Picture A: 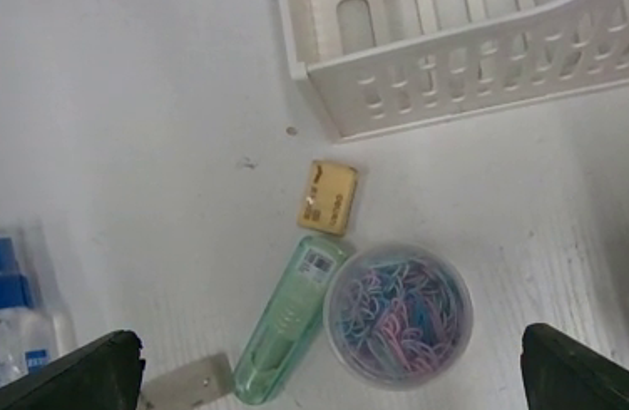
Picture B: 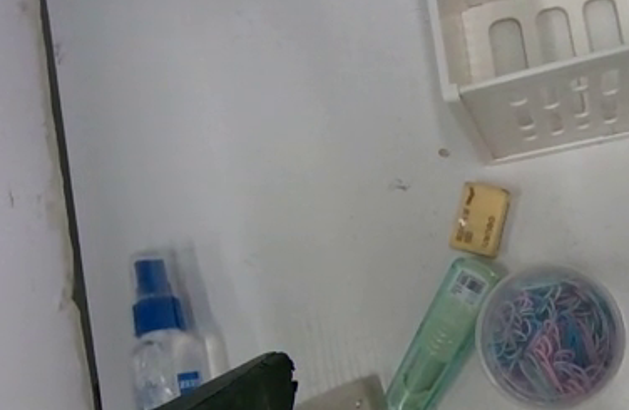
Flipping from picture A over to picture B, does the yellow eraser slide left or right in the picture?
right
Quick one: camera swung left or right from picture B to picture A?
right
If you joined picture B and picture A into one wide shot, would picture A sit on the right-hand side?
yes
